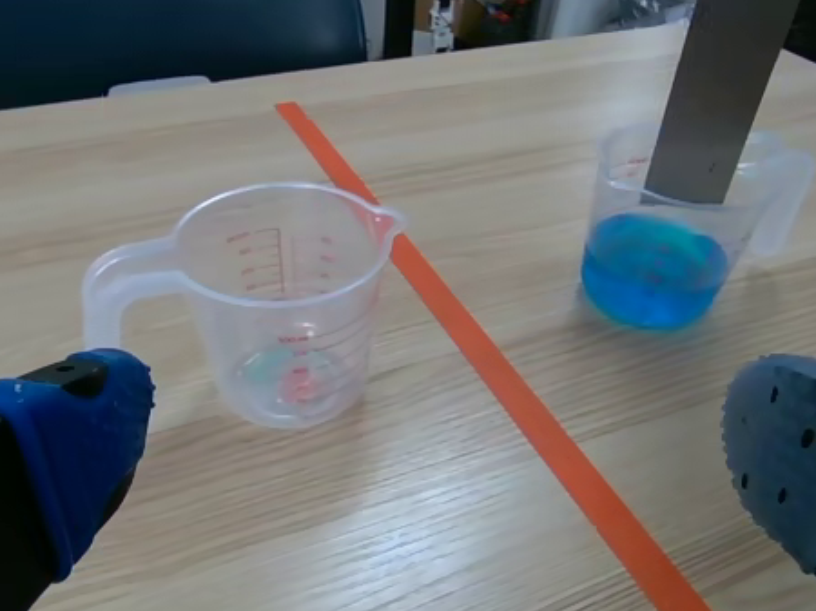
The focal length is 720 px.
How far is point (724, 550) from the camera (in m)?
0.298
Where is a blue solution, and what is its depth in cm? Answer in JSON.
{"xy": [651, 271], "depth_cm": 36.7}
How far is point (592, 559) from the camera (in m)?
0.292
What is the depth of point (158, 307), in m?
0.398
